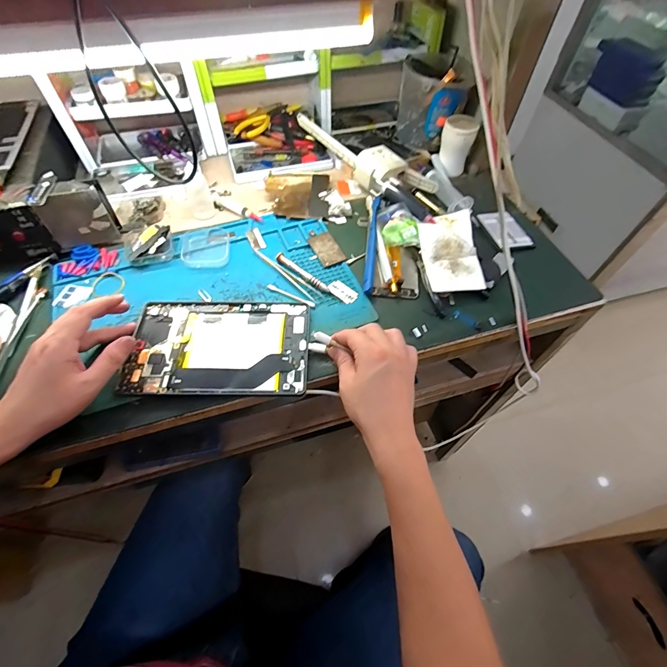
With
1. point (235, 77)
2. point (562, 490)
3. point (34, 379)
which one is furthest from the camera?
point (562, 490)

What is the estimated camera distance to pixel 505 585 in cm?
92.6

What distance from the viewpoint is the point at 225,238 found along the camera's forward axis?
52.8 cm

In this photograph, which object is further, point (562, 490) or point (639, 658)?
point (562, 490)

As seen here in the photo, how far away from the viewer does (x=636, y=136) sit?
92.6cm

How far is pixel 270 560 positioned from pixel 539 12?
119.2 centimetres

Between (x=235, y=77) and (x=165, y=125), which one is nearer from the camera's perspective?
(x=235, y=77)

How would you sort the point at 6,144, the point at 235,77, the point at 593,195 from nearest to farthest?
the point at 6,144 → the point at 235,77 → the point at 593,195

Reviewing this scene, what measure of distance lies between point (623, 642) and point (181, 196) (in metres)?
1.325

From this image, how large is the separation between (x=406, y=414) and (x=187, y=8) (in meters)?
0.452

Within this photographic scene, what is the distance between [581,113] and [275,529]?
58.40 inches

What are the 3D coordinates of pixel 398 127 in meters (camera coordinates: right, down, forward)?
(0.118, -0.377, 0.657)

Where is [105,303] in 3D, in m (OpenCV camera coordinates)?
(-0.241, -0.031, 0.379)

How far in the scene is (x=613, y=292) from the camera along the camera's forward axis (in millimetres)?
1359

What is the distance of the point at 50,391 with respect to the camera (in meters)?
0.326

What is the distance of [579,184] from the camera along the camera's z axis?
45.92 inches

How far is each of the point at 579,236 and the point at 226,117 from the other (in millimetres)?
1110

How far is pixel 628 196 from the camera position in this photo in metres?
1.053

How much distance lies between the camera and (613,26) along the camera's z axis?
51.19 inches

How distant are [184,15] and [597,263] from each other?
1218mm

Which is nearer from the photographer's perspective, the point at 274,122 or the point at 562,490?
the point at 274,122

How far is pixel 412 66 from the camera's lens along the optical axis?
589 millimetres

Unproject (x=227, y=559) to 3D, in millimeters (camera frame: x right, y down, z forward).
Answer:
(-160, 341, 543)
